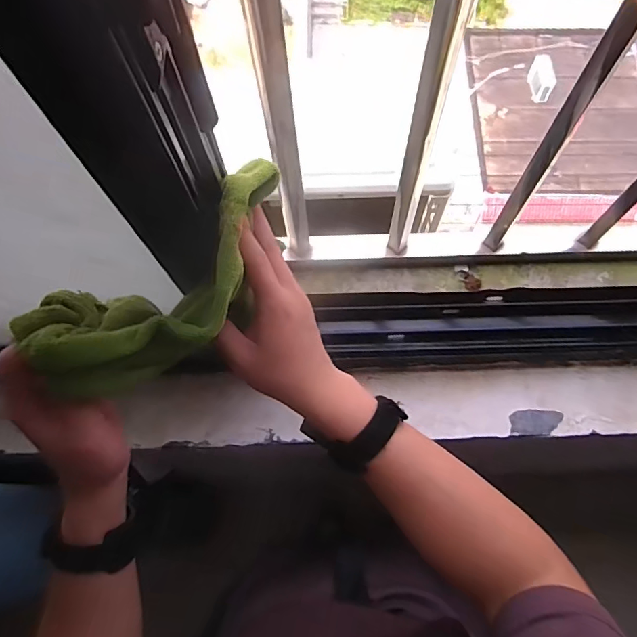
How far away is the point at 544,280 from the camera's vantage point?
24.45 inches

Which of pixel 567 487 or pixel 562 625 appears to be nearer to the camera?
pixel 562 625

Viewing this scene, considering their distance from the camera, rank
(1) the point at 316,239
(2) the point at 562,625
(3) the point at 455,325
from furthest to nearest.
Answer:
(1) the point at 316,239
(3) the point at 455,325
(2) the point at 562,625

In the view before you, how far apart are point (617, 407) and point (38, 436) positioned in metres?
0.593

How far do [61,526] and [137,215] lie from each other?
0.778 feet

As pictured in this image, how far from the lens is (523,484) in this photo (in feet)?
7.222

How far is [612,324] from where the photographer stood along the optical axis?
572mm

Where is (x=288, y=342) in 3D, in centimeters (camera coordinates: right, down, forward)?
(-2.2, 1.8, 36.3)

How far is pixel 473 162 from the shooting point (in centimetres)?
75.5

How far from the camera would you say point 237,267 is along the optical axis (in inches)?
12.27

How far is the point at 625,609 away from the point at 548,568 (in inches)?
78.14

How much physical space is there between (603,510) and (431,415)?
6.248 feet

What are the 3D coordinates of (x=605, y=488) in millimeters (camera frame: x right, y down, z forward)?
(1232, 729, 1981)

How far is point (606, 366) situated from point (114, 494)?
552 mm

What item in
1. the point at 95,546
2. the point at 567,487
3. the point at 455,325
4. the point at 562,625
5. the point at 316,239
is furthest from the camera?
the point at 567,487

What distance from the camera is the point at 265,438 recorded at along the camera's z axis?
0.565 meters

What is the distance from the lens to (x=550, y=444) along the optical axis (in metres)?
2.139

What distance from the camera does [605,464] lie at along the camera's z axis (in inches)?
77.54

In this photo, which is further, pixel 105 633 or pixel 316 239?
pixel 316 239

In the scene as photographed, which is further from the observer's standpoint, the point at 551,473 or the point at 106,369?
the point at 551,473

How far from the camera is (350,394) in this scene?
0.376 metres

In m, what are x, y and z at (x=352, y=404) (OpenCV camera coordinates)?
(0.027, 0.067, 0.369)
